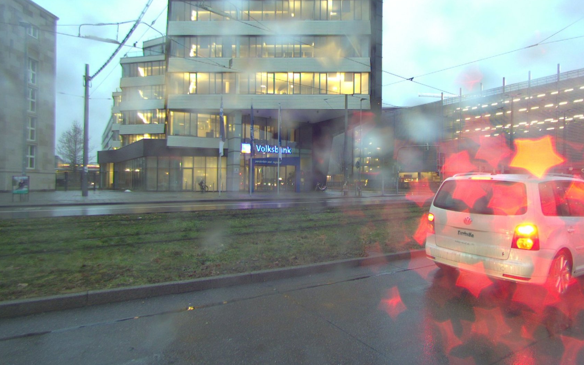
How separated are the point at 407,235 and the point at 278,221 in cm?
397

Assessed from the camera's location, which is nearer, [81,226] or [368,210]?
[81,226]

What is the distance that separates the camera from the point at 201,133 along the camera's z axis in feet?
133

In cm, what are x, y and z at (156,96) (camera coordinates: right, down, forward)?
(-2109, -1279, 5283)

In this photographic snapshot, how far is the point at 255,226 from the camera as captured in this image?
30.5 ft

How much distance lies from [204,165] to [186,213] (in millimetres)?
25879

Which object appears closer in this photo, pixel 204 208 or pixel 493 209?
pixel 493 209

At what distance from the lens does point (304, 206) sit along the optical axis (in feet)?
55.1

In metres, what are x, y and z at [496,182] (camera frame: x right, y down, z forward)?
(2.81, 0.00, 4.67)

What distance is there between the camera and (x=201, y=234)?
27.1ft

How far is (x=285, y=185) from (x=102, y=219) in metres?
29.6

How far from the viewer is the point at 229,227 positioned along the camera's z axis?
9.12 m

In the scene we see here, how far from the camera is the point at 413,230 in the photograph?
895 centimetres

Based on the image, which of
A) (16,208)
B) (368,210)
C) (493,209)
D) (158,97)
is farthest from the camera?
(158,97)

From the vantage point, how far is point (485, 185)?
187 inches

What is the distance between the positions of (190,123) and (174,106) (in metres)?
2.29

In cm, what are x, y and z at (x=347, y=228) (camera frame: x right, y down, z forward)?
(149, 119, 917)

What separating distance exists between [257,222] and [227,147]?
2799 centimetres

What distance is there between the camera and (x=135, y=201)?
18.0 m

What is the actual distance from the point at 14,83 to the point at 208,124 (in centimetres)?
1636

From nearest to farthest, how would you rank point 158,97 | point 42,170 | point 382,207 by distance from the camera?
point 382,207 < point 42,170 < point 158,97

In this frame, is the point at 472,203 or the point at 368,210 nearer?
the point at 472,203

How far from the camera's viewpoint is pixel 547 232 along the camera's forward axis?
437 cm
